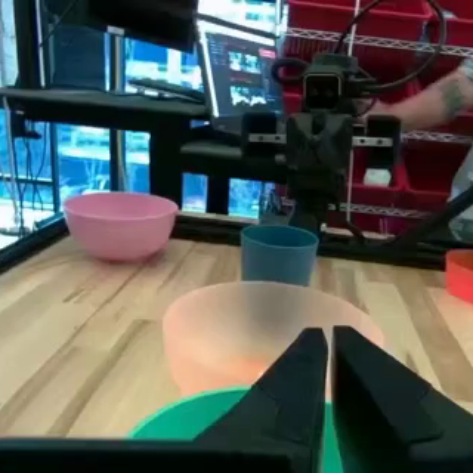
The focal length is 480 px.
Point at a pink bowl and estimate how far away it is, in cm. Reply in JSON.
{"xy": [118, 222], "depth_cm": 58.7}
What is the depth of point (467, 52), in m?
1.837
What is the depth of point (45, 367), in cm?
40.4
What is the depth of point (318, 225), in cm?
73.5
